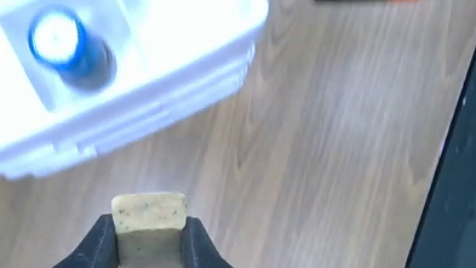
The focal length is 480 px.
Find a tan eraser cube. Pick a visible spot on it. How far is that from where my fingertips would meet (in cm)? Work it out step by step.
Where the fingertips would meet: pixel (152, 227), depth ≈ 14.9 cm
Tan eraser cube: pixel (149, 221), depth ≈ 13.3 cm
Ahead = object depth − fingertip depth = 13.3 − 14.9 = -1.6 cm
Right of the fingertips ≈ 0.0 cm
Down from the fingertips ≈ -0.4 cm
Total distance = √(ahead² + right² + down²) = √((-1.6)² + 0.0² + (-0.4)²) = 1.6 cm
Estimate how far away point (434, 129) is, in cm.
46.3
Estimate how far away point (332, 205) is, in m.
0.471
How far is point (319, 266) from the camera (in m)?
0.473
